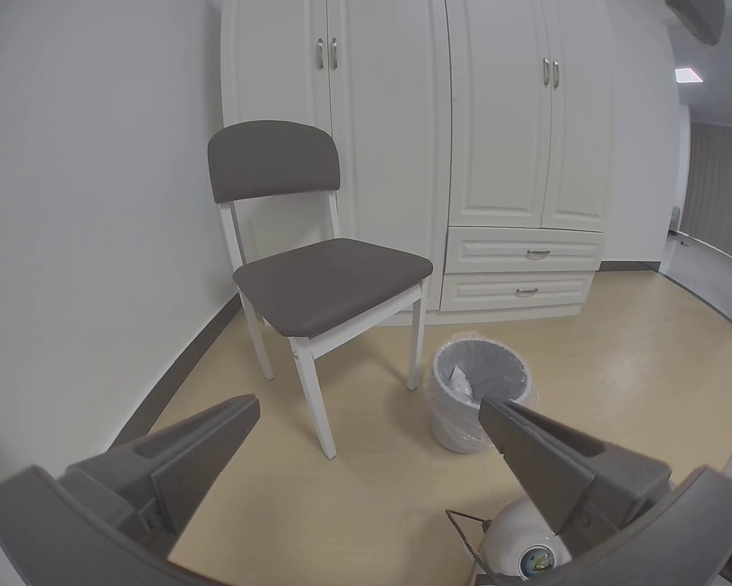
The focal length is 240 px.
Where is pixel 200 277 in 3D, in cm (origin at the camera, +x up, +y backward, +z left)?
(6.1, -91.9, 70.4)

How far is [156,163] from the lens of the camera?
0.611 m

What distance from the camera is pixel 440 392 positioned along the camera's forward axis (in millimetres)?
477

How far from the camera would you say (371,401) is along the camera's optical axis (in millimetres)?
729

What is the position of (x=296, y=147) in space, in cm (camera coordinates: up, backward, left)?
(40.3, -60.0, 19.6)

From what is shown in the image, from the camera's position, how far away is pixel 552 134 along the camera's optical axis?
65.0 centimetres

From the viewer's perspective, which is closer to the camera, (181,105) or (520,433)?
(520,433)

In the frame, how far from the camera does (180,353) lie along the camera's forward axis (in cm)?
77.9

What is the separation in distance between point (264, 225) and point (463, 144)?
767mm

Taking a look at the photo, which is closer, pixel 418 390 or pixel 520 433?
pixel 520 433

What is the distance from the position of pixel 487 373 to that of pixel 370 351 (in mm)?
461

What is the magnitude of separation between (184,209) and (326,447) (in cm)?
96.4

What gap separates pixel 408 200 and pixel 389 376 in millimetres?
612

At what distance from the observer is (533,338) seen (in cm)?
92.3

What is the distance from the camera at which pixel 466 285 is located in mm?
953

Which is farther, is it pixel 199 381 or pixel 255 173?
pixel 199 381

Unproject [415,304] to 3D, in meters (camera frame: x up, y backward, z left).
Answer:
(-0.031, -0.615, -0.125)

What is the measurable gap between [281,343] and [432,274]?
0.685 meters

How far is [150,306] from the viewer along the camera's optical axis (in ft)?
2.133

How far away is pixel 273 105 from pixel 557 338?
1.449 m

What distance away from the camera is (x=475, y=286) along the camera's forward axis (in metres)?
0.954

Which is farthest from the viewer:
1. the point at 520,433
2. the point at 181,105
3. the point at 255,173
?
the point at 181,105

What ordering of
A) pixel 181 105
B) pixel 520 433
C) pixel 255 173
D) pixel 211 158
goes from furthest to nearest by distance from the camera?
1. pixel 181 105
2. pixel 255 173
3. pixel 211 158
4. pixel 520 433
